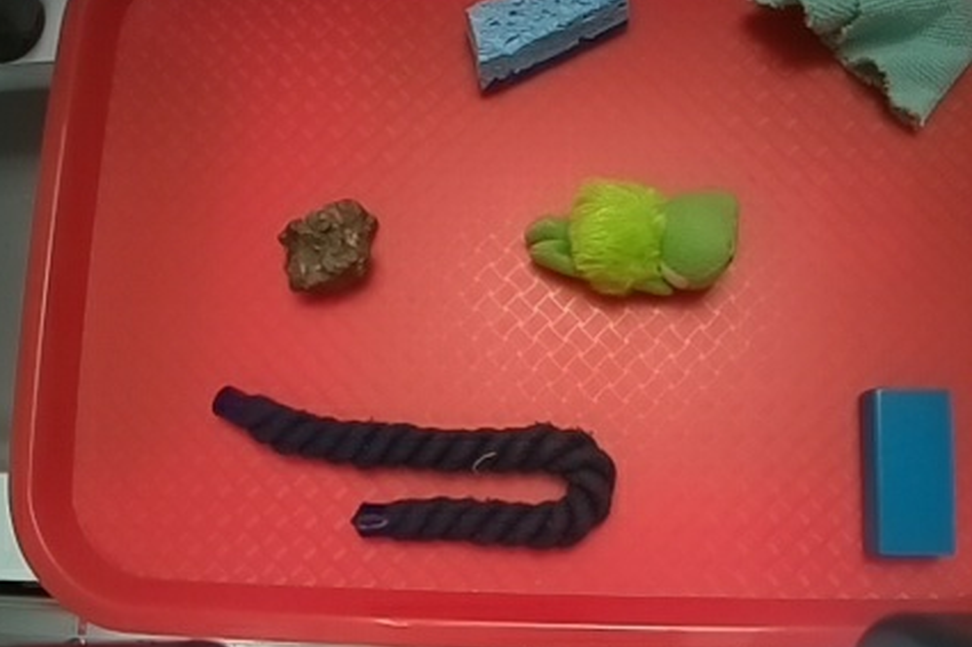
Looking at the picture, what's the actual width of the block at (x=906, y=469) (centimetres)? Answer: 3.4 cm
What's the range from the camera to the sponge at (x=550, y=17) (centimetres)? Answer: 29.2 cm
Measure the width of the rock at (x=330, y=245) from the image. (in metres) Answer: 0.034 m
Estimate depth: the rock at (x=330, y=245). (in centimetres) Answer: 28.8 cm
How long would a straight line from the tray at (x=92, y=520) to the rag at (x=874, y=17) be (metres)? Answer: 0.366 m
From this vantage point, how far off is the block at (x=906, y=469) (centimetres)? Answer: 27.9 cm
